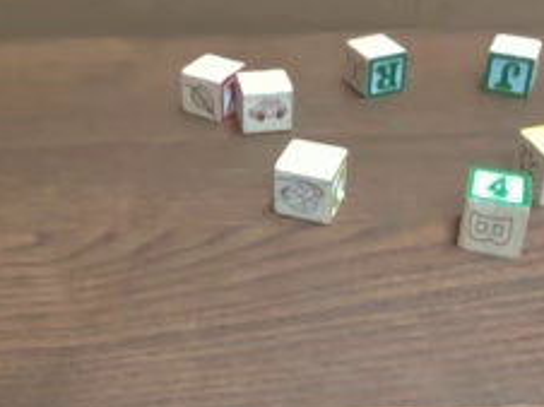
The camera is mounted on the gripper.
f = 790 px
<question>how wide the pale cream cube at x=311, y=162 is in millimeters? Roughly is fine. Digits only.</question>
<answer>35</answer>
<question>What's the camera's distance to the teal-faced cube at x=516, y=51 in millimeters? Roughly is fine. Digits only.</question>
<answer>506</answer>
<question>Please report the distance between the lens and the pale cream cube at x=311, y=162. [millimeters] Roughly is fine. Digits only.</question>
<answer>396</answer>
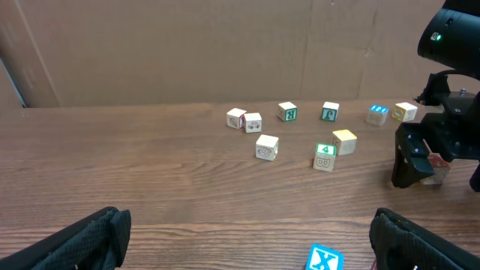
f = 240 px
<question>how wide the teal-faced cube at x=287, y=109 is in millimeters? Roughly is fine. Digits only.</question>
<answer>39</answer>
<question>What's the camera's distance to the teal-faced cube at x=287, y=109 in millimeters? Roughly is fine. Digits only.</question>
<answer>505</answer>
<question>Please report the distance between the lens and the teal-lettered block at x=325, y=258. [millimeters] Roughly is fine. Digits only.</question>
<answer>222</answer>
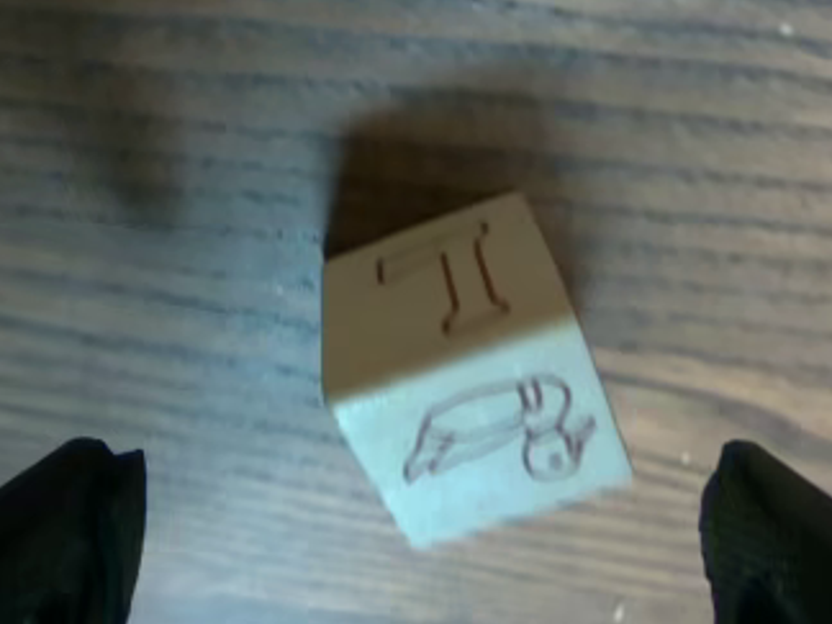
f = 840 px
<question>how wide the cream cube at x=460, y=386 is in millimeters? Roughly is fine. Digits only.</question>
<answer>30</answer>
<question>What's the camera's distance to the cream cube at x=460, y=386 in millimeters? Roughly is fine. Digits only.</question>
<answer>98</answer>
